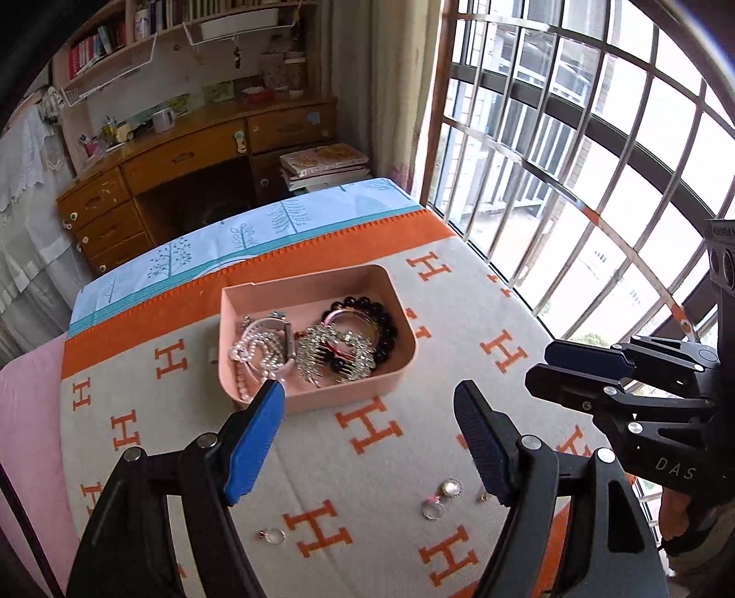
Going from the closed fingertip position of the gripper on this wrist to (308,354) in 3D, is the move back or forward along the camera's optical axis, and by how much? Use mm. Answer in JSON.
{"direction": "forward", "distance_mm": 126}

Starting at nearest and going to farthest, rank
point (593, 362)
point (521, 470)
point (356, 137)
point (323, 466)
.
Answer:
point (521, 470) < point (593, 362) < point (323, 466) < point (356, 137)

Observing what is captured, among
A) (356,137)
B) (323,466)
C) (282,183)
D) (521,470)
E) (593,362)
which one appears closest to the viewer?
(521,470)

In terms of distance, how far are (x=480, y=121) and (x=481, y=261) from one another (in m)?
0.58

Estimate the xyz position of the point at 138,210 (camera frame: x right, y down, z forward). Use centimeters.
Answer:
(-87.9, -39.4, 77.9)

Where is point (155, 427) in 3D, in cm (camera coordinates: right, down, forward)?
(-22.2, 12.2, 22.0)

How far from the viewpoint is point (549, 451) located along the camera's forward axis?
0.06 meters

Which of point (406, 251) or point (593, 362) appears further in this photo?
point (406, 251)

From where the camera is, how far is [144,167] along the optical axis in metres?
0.67

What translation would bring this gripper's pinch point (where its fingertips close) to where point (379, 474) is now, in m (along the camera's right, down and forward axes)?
(0.012, 0.106, 0.087)

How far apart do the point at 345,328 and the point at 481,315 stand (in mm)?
165

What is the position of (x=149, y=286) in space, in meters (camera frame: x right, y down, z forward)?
(-0.327, -0.038, 0.334)

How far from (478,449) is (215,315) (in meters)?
0.32

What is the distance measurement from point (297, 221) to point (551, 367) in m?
0.40

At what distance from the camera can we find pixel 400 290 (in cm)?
34.2

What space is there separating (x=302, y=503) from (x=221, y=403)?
0.412ft

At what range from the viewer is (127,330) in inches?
11.25

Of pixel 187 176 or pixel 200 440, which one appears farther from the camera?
pixel 187 176

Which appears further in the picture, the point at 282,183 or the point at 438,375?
the point at 282,183

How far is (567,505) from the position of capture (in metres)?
0.18

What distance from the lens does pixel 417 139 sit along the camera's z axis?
60.7 centimetres

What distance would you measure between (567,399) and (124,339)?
0.46m

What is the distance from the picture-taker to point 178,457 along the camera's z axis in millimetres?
64

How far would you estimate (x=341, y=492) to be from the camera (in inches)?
8.09

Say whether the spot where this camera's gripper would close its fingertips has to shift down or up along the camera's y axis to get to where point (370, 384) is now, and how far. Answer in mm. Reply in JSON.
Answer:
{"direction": "down", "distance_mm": 25}

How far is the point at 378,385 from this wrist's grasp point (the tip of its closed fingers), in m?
0.11

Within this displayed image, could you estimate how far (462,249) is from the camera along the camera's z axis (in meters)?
0.40
